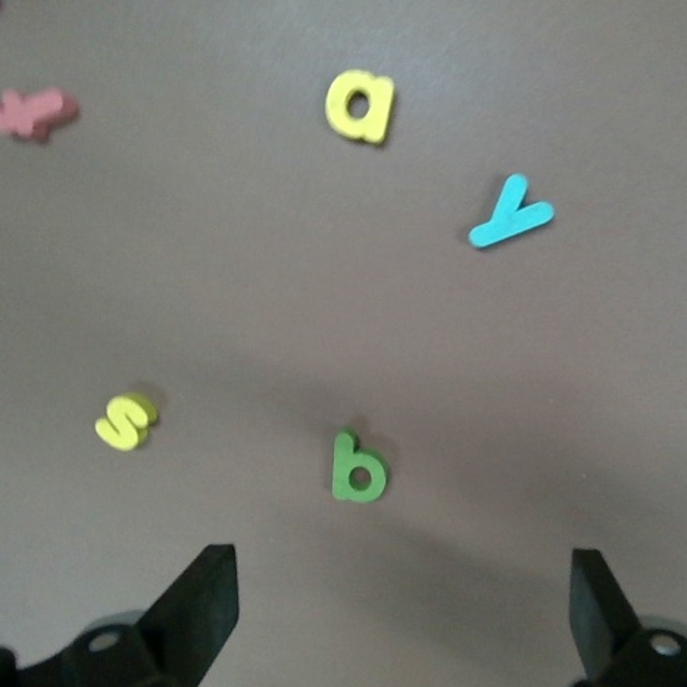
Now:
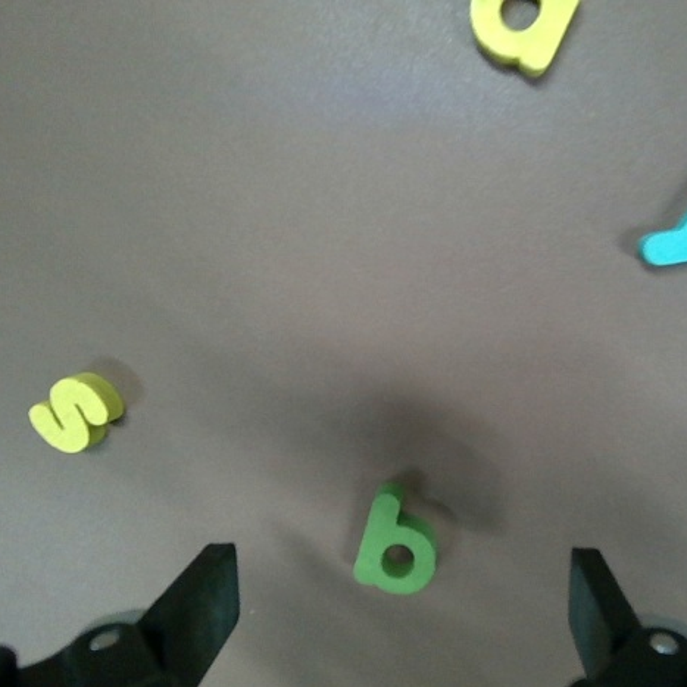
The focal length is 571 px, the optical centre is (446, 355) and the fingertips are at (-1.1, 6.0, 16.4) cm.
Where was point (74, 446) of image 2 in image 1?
[128, 445]
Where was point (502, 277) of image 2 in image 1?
[387, 275]
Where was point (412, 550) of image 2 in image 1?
[368, 470]
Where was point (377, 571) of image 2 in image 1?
[347, 488]
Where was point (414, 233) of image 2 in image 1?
[324, 258]
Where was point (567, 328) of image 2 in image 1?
[437, 299]
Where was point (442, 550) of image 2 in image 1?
[389, 466]
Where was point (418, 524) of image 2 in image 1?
[369, 450]
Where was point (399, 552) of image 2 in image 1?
[360, 473]
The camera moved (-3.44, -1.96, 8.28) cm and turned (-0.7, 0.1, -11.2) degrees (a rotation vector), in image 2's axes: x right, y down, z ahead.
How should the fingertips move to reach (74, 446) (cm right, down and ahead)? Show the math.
Same point in image 1: (128, 445)
Lens distortion: small
Without the rotation = (128, 445) rotated by (0.7, -0.1, 11.2) degrees = (116, 374)
Shift in y = 374 - 446 = -72 px
Pixels from centre = 374 - 355 = 19 px
Depth = (focal length * move down - pixels from centre * move ahead) / shift = (571 * (-1.96) - 19 * 8.28) / (-72) = (-1119.16 - 157.32) / (-72) = -1276.48 / (-72) = 17.7 cm
Right of the camera = (x - centre x) * depth / focal length = (74 - 446) * 17.7 / 571 = -11.5 cm
Down from the camera = (y - centre y) * depth / focal length = (446 - 355) * 17.7 / 571 = 2.8 cm
Offset = (right, down, depth) - fingertips = (-11.5, 2.8, 17.7) - (-1.1, 6.0, 16.4) = (-10.4, -3.2, 1.3) cm
If I closed now, would that point be between the fingertips? no
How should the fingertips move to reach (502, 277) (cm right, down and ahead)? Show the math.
Same point in image 1: (387, 275)
Lens distortion: small
Without the rotation = (387, 275) rotated by (0.7, -0.1, 11.2) degrees = (403, 258)
Shift in x = 403 - 502 = -99 px
Pixels from centre = 403 - 446 = -43 px
Depth = (focal length * move right - pixels from centre * move ahead) / shift = (571 * (-3.44) - (-43) * 8.28) / (-99) = (-1964.24 - (-356.04)) / (-99) = -1608.2 / (-99) = 16.2 cm
Right of the camera = (x - centre x) * depth / focal length = (502 - 446) * 16.2 / 571 = 1.6 cm
Down from the camera = (y - centre y) * depth / focal length = (277 - 355) * 16.2 / 571 = -2.2 cm
Offset = (right, down, depth) - fingertips = (1.6, -2.2, 16.2) - (-1.1, 6.0, 16.4) = (2.7, -8.2, -0.2) cm
If I closed now, would that point be between the fingertips? no
